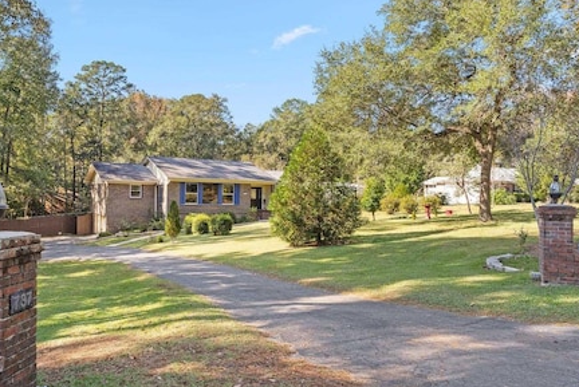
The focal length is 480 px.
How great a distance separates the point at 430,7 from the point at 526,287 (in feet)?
41.1

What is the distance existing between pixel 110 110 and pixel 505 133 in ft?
98.5

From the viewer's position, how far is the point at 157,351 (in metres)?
4.67

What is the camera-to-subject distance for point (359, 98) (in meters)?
17.5

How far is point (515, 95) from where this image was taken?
1551 centimetres

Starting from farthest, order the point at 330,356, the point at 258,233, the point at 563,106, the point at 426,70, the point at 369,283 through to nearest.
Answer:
1. the point at 258,233
2. the point at 426,70
3. the point at 563,106
4. the point at 369,283
5. the point at 330,356

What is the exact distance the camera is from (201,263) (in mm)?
12837

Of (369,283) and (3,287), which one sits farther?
(369,283)

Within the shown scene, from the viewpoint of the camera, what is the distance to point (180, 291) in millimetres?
8429

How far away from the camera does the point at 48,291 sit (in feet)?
30.6

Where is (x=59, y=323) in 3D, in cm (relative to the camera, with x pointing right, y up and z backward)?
(-330, -187, -648)

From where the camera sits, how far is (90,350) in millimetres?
4894

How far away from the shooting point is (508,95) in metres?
15.7

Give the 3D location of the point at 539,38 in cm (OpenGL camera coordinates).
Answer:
(737, 464, -1518)

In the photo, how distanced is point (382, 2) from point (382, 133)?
4887 millimetres

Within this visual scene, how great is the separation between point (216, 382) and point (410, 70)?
1496cm

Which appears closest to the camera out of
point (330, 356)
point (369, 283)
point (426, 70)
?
point (330, 356)

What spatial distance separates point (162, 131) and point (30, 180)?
15.6 metres

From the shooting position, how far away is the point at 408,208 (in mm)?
22612

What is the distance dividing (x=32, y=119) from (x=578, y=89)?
24069mm

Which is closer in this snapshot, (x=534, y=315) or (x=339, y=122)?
(x=534, y=315)

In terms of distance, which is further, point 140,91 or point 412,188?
point 140,91

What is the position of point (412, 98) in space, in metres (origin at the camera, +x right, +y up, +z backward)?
(4.32, 3.41, -17.67)
